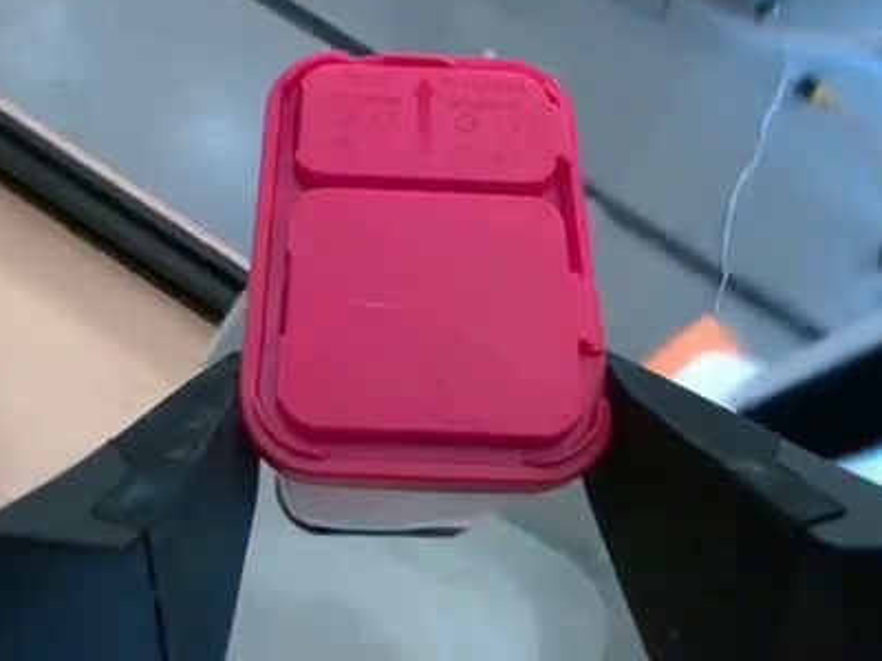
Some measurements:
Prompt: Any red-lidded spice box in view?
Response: yes

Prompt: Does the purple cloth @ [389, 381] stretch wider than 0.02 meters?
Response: no purple cloth visible

